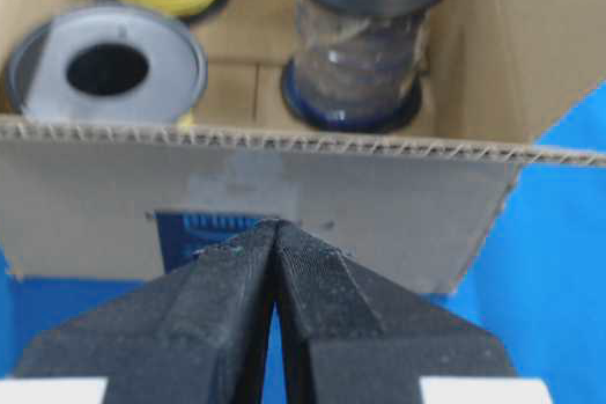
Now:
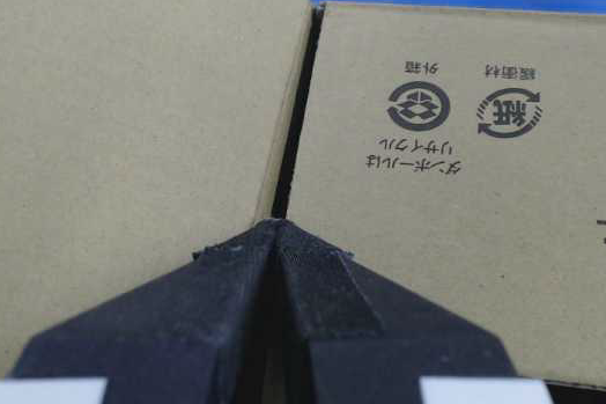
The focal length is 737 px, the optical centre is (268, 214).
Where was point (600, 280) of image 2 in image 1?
out of view
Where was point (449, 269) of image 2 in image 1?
out of view
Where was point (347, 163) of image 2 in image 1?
out of view
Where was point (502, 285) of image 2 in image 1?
out of view
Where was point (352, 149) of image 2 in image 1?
out of view
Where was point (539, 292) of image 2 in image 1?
out of view
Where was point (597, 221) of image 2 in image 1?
out of view
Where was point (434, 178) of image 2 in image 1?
out of view
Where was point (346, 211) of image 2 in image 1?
out of view
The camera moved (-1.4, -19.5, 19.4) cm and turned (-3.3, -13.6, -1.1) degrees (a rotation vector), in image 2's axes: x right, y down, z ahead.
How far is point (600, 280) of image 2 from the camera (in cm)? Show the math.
Same point in image 1: out of view, so can't triangulate
Depth by eye ≈ 15.9 cm
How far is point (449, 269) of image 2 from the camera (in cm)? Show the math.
Same point in image 1: out of view, so can't triangulate
Depth by eye ≈ 16.2 cm
